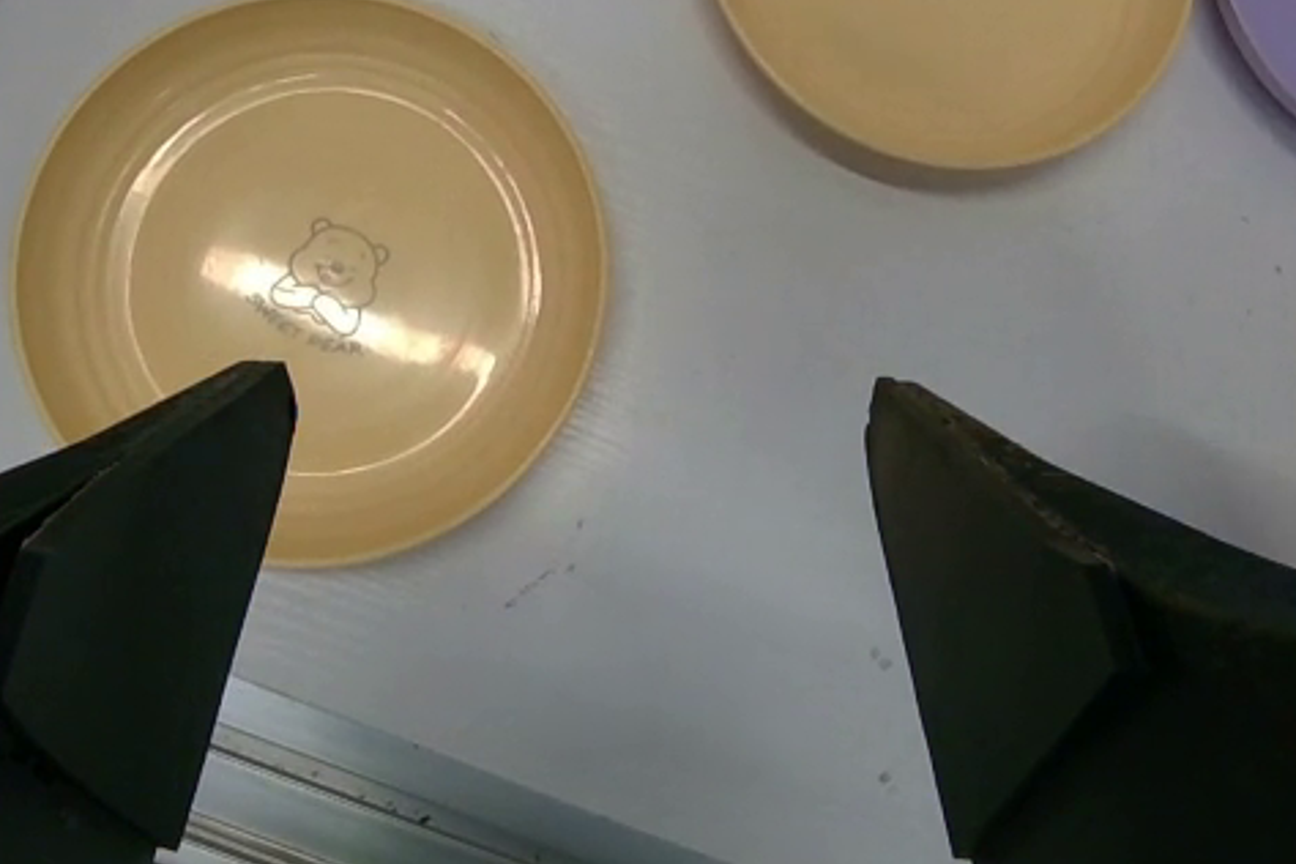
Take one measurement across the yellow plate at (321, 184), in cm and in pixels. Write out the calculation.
True size ≈ 19.6 cm
Edges: (72, 117), (565, 412)
Size in the image = √((565 − 72)² + (412 − 117)²) = 575 px
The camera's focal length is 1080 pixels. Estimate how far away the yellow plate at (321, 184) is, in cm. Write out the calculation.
Depth = focal length × true size ÷ size in the image = 1080 × 19.6 ÷ 575 = 36.8 cm
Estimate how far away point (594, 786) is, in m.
0.37
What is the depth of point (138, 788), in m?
0.11
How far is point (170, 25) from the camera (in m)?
0.37
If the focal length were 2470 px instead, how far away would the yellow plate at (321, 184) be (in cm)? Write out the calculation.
Depth = focal length × true size ÷ size in the image = 2470 × 19.6 ÷ 575 = 84.2 cm
